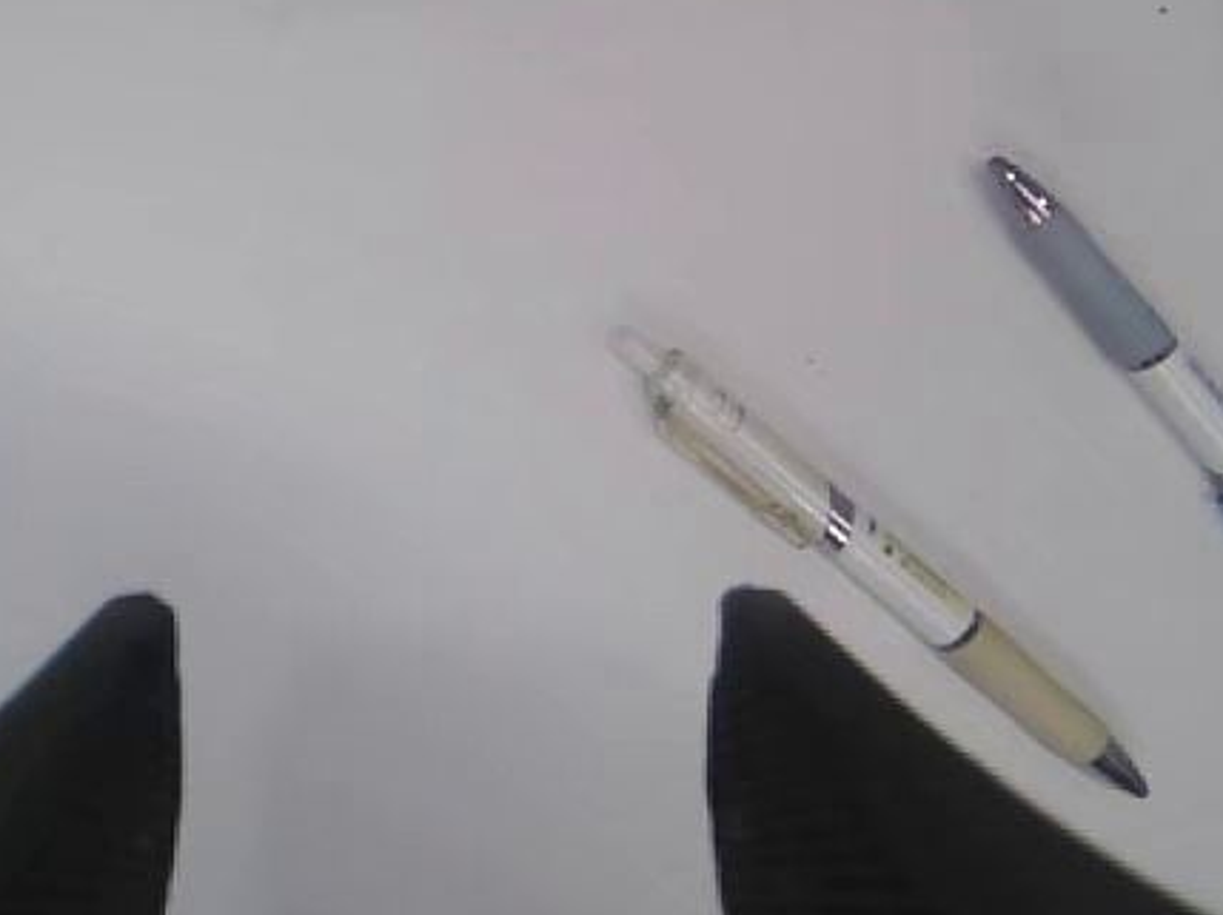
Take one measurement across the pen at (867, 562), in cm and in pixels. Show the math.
Actual span ≈ 14.7 cm
Endpoints: (613, 344), (1141, 797)
Span in pixels = √((1141 - 613)² + (797 - 344)²) = 696 px
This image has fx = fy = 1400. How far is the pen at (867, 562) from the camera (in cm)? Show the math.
Distance from the camera = focal length · actual span / span in pixels = 1400 · 14.7 / 696 = 29.6 cm
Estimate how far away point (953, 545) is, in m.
0.302
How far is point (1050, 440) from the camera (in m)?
0.307
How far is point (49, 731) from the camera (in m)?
0.093
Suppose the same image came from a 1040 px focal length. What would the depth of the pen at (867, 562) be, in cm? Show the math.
Distance from the camera = focal length · actual span / span in pixels = 1040 · 14.7 / 696 = 22.0 cm
